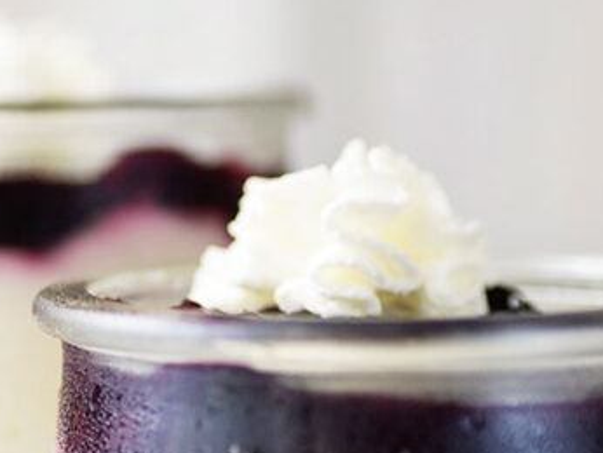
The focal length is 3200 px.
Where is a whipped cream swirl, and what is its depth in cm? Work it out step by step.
Location: (345, 244)
Edge pixels: (204, 255), (481, 239)
Size in the image = √((481 - 204)² + (255 - 239)²) = 277 px
Real size ≈ 3.0 cm
Depth = focal length · real size / size in the image = 3200 · 3.0 / 277 = 34.7 cm
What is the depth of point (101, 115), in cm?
40.0
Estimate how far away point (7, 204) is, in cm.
39.8
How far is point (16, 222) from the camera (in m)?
0.399
